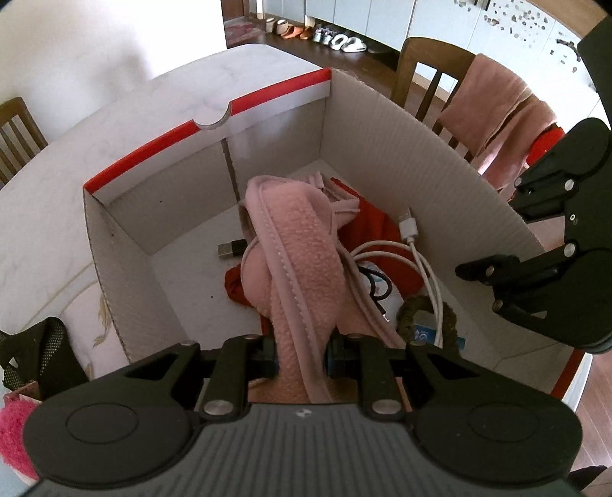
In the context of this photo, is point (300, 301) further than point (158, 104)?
No

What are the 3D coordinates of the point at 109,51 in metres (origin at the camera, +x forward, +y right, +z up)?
(0.650, -0.701, 0.742)

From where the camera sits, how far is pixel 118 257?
15.4 cm

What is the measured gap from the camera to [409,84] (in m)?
0.56

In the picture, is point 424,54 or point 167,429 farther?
point 424,54

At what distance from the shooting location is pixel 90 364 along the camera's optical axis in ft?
0.63

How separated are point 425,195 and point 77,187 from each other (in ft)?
1.27

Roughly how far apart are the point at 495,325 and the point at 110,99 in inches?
50.84

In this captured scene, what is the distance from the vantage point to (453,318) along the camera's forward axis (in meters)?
0.18

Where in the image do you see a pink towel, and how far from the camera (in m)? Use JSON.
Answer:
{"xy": [501, 115], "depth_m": 0.418}

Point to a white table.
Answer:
(46,214)

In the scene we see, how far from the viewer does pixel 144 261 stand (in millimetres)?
210

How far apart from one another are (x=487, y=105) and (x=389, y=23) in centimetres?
158.4

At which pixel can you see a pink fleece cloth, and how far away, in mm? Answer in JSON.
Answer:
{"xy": [302, 252], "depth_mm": 117}

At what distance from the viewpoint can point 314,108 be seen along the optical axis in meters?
0.22

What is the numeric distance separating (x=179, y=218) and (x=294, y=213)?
0.14 metres

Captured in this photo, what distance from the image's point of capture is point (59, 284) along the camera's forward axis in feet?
0.72

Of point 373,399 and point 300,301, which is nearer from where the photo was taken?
point 373,399

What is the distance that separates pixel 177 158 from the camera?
0.580ft

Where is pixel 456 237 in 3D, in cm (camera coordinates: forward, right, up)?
(19.0, 11.4, 1.3)
